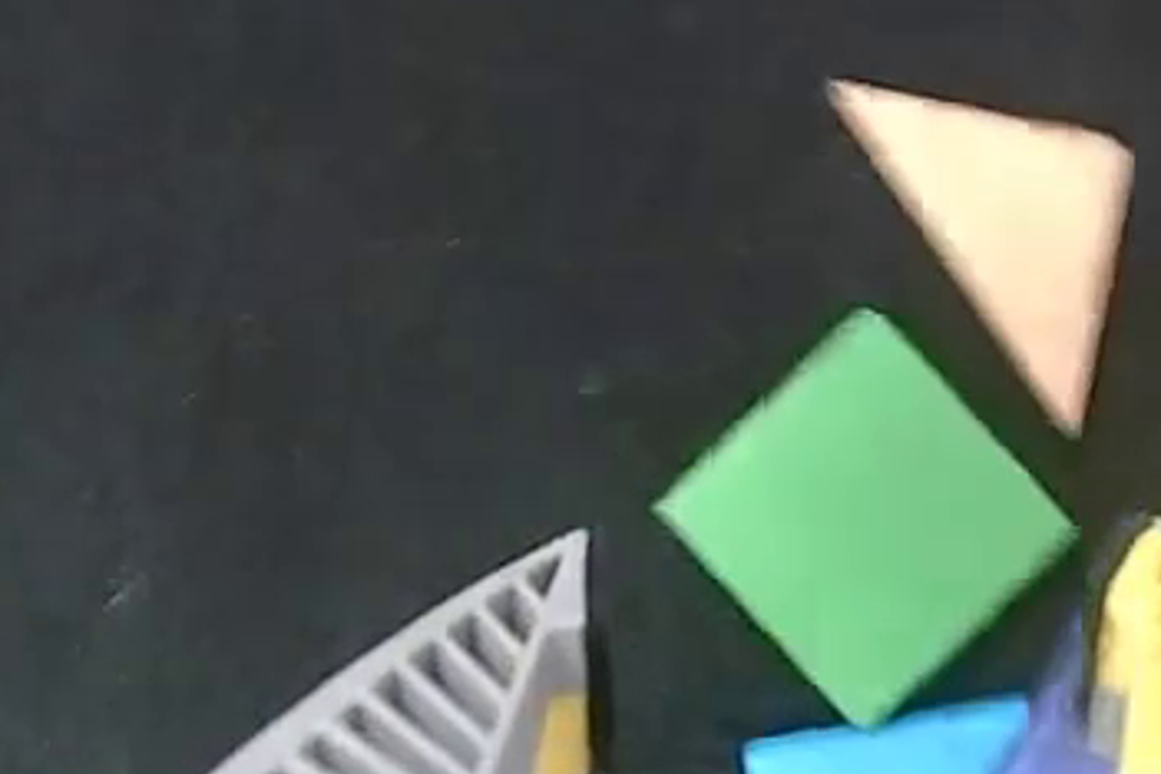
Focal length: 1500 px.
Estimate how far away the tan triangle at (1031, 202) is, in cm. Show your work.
Physical size ≈ 2.5 cm
Opposite edges: (945, 263), (1115, 143)
Size in pixels = √((1115 − 945)² + (263 − 143)²) = 208 px
Distance from the camera = focal length × physical size ÷ size in pixels = 1500 × 2.5 ÷ 208 = 18.0 cm
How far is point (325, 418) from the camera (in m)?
0.182
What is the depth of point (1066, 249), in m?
0.180
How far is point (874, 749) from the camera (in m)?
0.176
